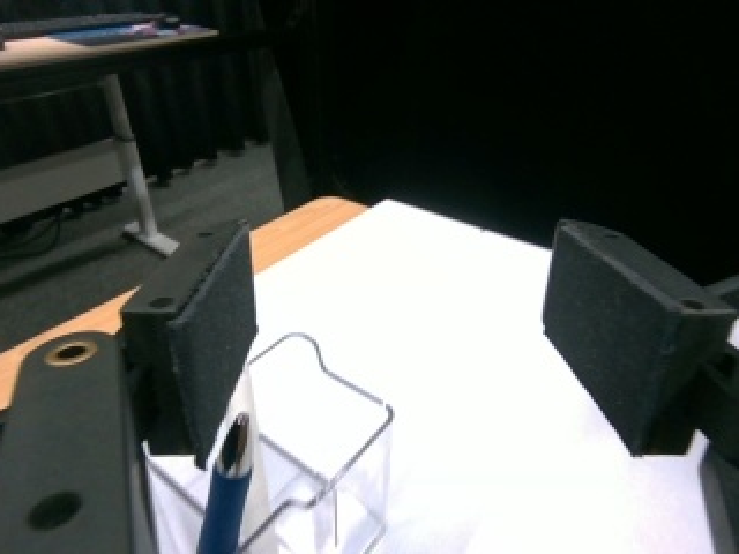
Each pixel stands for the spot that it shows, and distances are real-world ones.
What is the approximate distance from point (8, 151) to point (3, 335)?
27.89 inches

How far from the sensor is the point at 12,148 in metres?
1.720

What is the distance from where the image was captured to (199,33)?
3.970 feet

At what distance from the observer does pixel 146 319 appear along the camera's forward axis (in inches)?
2.90

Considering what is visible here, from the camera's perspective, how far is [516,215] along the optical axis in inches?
32.50

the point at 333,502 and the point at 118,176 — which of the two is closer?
the point at 333,502

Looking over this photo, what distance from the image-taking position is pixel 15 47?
42.31 inches

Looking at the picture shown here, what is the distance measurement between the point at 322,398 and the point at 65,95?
201.6 centimetres

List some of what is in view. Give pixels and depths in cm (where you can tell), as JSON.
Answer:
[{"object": "blue pen", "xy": [225, 485], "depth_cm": 13.9}, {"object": "holder", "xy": [338, 451]}]

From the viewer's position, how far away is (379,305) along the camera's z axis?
422mm

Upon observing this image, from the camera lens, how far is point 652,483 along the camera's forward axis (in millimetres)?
284

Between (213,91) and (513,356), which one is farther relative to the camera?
(213,91)

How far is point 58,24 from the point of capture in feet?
4.091

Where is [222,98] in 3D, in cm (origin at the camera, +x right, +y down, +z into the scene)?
(-70.1, -85.5, 238.3)

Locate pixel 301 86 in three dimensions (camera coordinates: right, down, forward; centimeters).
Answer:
(-18.1, -50.6, 133.0)

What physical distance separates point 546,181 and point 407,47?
37.2 centimetres

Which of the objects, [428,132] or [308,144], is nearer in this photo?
[428,132]

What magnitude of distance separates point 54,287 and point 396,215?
149.1 cm
